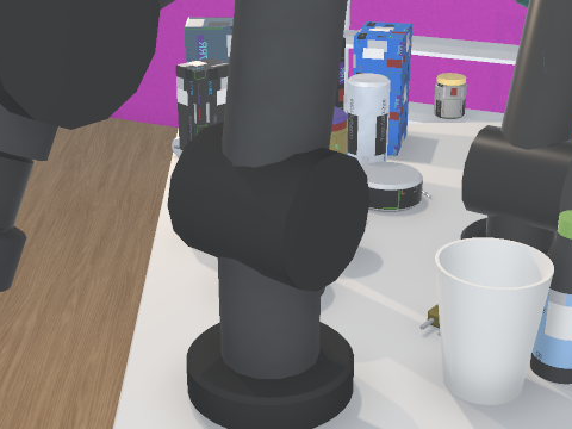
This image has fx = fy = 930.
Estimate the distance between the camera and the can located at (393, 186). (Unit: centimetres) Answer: 109.2
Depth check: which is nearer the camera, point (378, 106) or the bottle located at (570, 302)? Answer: bottle located at (570, 302)
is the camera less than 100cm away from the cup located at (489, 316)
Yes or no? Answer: Yes.
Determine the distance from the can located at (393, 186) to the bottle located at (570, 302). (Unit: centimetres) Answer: 37.2
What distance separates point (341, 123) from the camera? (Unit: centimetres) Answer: 104.4
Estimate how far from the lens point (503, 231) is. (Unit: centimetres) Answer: 93.0
